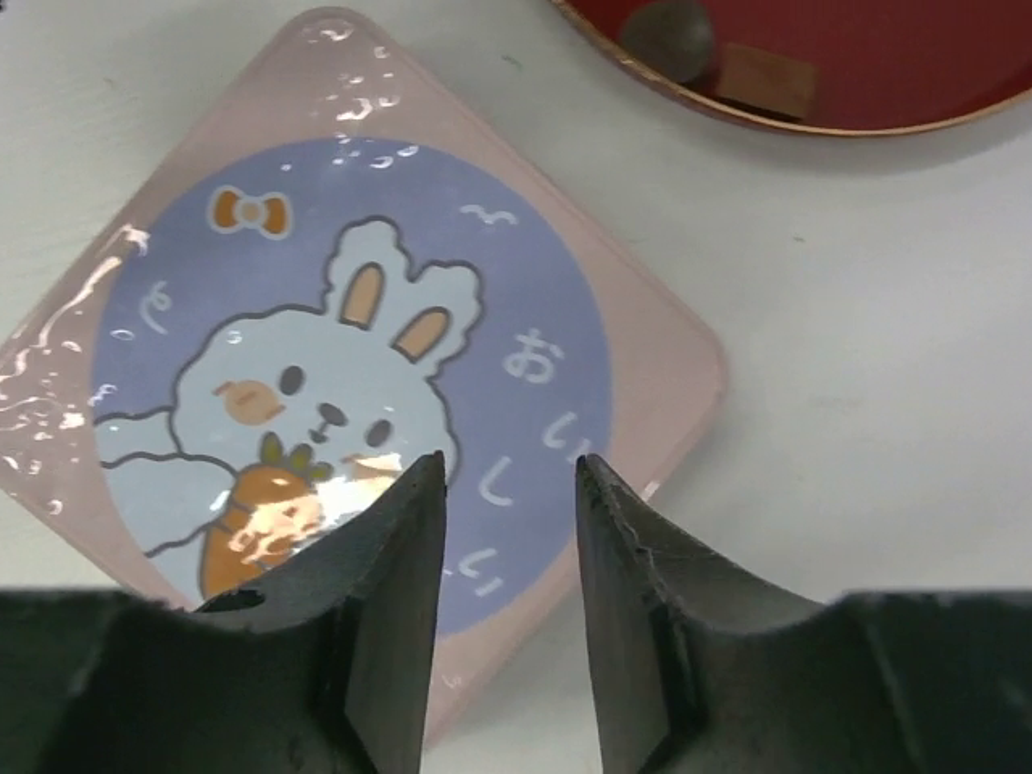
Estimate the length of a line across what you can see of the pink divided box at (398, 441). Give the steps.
True size ≈ 18.1 cm
Edges: (128, 204), (569, 591)
Size in the image = √((569 - 128)² + (591 - 204)²) = 587 px
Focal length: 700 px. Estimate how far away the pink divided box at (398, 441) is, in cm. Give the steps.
Depth = focal length · true size / size in the image = 700 · 18.1 / 587 = 21.6 cm
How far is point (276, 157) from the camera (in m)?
0.212
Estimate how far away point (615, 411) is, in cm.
22.2
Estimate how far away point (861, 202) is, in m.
0.283
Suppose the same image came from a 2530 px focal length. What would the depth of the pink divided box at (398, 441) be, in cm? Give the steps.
Depth = focal length · true size / size in the image = 2530 · 18.1 / 587 = 78.0 cm
